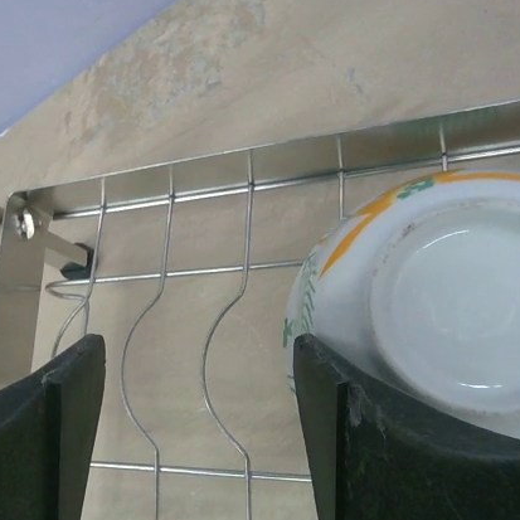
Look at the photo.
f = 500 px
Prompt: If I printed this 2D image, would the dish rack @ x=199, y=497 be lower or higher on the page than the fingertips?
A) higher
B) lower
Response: B

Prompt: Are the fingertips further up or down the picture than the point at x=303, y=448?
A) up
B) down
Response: A

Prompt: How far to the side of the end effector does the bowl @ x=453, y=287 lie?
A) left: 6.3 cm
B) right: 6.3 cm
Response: B

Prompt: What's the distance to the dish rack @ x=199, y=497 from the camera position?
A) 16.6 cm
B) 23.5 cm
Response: B

